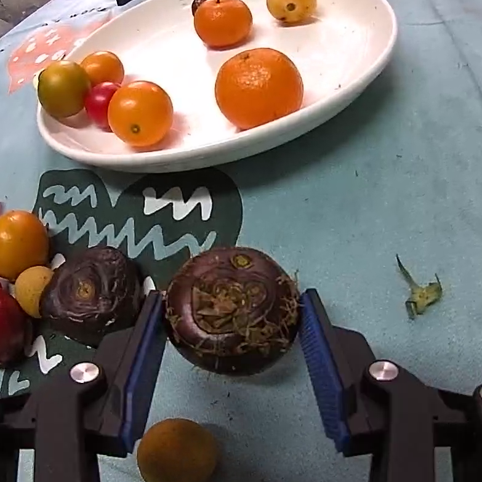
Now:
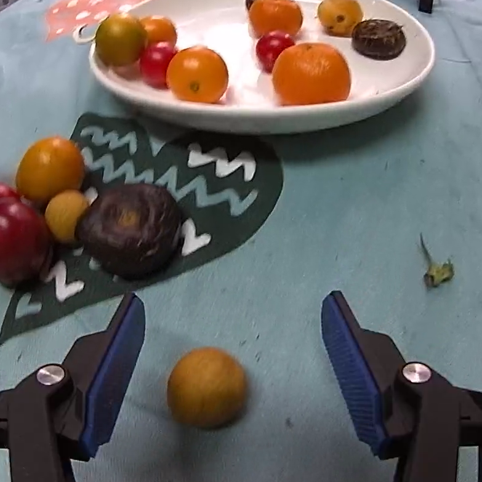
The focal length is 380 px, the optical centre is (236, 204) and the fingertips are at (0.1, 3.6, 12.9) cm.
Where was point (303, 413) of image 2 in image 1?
[277, 473]
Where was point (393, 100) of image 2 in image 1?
[355, 91]
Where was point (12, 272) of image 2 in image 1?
out of view
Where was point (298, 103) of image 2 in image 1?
[245, 122]
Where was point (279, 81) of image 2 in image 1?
[222, 102]
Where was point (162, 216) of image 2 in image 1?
[116, 283]
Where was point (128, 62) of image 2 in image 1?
[75, 110]
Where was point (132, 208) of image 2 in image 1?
[87, 278]
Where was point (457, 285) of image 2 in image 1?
[448, 303]
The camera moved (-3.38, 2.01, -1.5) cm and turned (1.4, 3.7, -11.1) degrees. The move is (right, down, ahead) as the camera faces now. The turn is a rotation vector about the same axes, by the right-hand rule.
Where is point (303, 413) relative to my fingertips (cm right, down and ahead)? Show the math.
Same point in image 1: (277, 473)
Lens distortion: too large to triangulate
Depth ~ 11.7 cm
Right of the camera ~ 2.4 cm
Down from the camera ~ 7.3 cm
Offset = (right, down, depth) - fingertips = (2.4, 7.3, 11.7) - (0.1, 3.6, 12.9) = (2.3, 3.7, -1.2) cm
Is that point where the fingertips would close? no
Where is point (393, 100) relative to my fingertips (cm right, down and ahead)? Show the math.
Same point in image 1: (355, 91)
Lens distortion: too large to triangulate
Depth ~ 18.5 cm
Right of the camera ~ 8.4 cm
Down from the camera ~ -5.6 cm
Offset = (right, down, depth) - fingertips = (8.4, -5.6, 18.5) - (0.1, 3.6, 12.9) = (8.3, -9.2, 5.6) cm
Is that point where the fingertips would close? no
